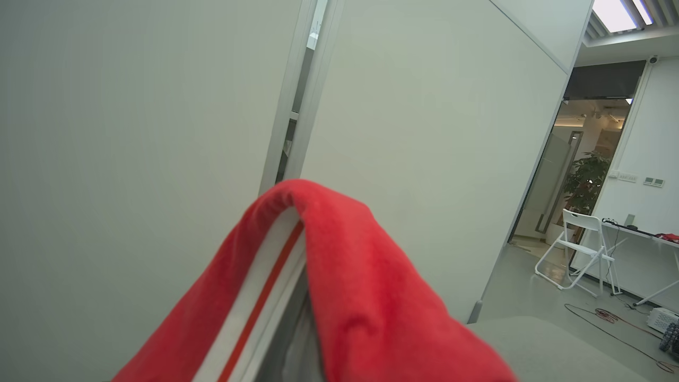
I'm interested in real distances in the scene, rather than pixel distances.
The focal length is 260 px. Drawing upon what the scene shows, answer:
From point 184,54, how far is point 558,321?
265.4 centimetres

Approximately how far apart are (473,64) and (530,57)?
0.948ft

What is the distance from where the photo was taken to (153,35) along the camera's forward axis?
0.44 m

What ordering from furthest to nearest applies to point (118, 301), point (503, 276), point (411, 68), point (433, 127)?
point (503, 276), point (433, 127), point (411, 68), point (118, 301)

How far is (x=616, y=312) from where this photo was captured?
222.0cm

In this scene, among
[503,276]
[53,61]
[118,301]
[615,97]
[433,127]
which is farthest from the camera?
[615,97]

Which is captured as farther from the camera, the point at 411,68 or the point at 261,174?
the point at 411,68

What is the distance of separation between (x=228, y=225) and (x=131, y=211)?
183 millimetres

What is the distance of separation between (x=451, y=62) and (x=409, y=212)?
0.45 m

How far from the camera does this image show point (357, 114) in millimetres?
650

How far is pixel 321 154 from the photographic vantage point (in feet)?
2.09

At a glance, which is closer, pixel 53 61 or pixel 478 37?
pixel 53 61

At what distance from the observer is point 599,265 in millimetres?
2645

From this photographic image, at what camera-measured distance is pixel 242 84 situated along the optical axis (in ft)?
1.72

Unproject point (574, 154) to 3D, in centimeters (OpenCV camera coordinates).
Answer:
(355.0, -55.1, 379.0)

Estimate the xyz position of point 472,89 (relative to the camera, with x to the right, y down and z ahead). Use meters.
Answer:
(0.414, -0.313, 0.792)

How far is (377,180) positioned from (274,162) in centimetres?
29.2

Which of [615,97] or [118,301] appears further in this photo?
[615,97]

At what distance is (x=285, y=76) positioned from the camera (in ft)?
1.83

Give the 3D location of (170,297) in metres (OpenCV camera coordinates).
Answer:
(-0.377, 0.239, 0.569)

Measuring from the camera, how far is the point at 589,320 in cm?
196.0

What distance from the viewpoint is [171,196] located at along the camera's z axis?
0.52m

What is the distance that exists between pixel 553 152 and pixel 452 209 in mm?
4226
